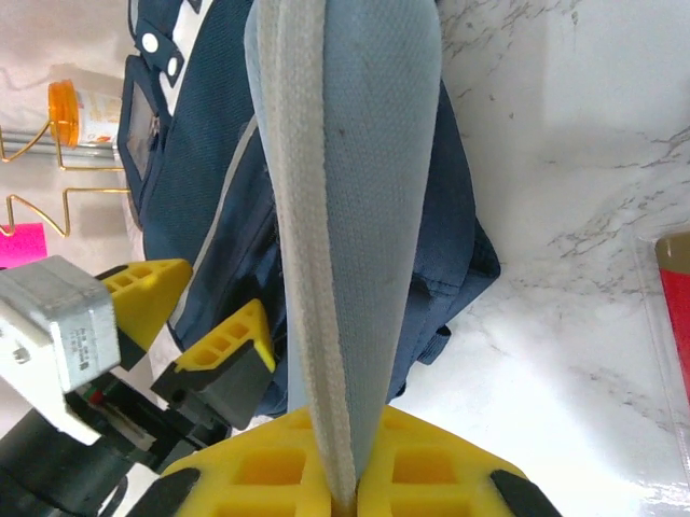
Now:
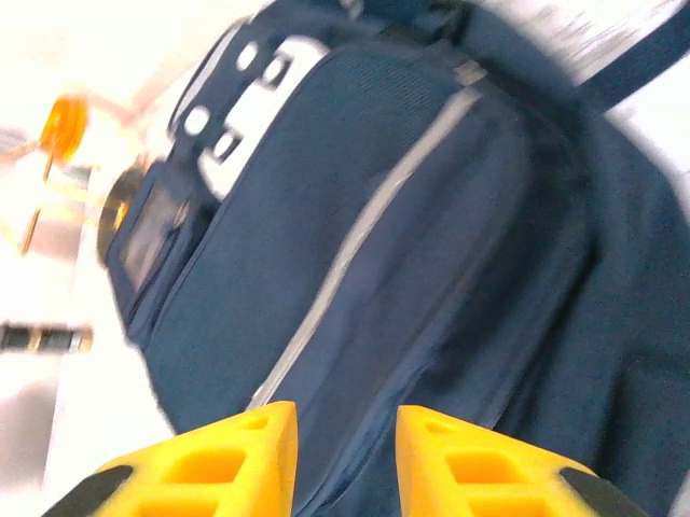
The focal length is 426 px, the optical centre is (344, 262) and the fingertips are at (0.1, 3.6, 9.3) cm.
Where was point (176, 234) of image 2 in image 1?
[155, 148]
